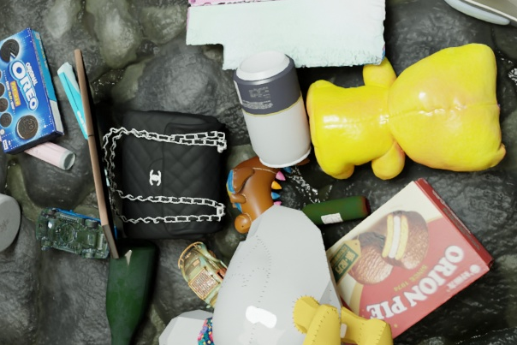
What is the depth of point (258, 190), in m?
0.85
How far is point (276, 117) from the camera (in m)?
0.81
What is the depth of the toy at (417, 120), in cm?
79.8
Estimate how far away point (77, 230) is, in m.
0.99
